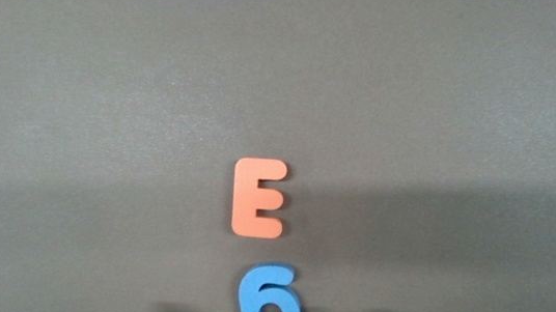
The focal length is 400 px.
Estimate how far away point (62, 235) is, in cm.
17.8
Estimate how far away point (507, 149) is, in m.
0.158
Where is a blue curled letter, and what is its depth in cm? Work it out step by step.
Location: (263, 285)
Edges: (240, 307), (298, 301)
Apparent size = √((298 − 240)² + (307 − 301)²) = 58 px
True size ≈ 2.4 cm
Distance from the camera = focal length × true size ÷ apparent size = 400 × 2.4 ÷ 58 = 16.6 cm
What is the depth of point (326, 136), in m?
0.165
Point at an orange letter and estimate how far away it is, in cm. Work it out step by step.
Location: (252, 199)
Edges: (256, 236), (261, 159)
Apparent size = √((261 − 256)² + (236 − 159)²) = 77 px
True size ≈ 3.1 cm
Distance from the camera = focal length × true size ÷ apparent size = 400 × 3.1 ÷ 77 = 16.1 cm
